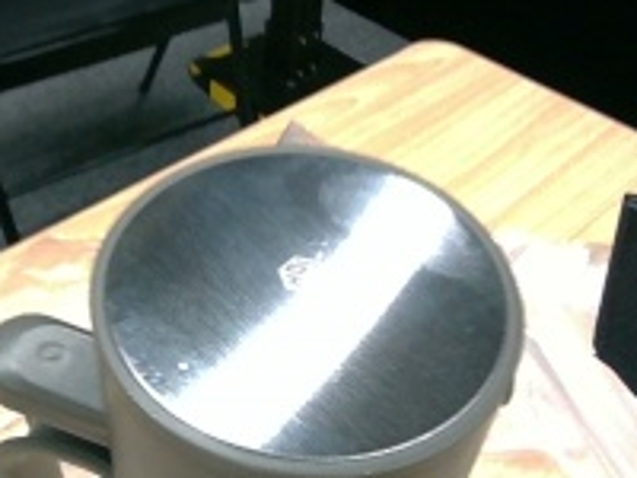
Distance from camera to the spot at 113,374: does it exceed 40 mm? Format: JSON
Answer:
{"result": true}
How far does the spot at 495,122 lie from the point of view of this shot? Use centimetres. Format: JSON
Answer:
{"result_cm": 44.4}
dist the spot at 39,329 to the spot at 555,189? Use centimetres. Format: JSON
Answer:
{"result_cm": 34.0}
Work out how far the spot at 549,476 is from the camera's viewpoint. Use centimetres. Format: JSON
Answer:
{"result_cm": 27.7}
